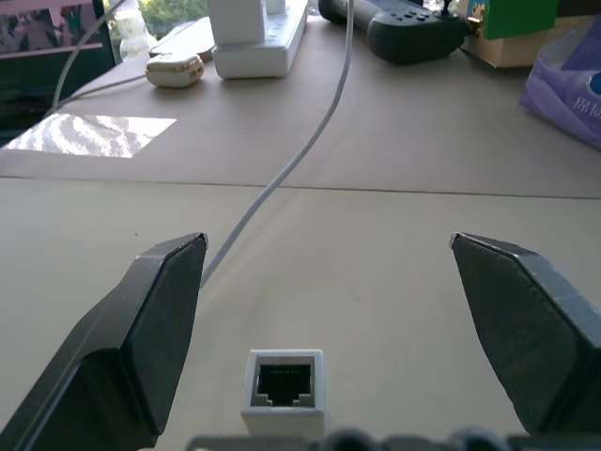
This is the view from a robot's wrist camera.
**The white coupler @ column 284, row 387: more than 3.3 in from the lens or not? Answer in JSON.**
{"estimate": true}

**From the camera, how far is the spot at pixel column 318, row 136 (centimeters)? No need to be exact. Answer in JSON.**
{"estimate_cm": 25}

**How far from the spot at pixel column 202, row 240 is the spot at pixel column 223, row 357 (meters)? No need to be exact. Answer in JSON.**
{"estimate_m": 0.05}

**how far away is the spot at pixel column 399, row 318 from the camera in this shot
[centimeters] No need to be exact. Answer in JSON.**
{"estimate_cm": 14}

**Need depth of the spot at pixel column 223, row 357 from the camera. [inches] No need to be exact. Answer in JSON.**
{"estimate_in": 5}

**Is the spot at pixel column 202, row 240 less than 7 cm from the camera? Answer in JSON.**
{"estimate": false}

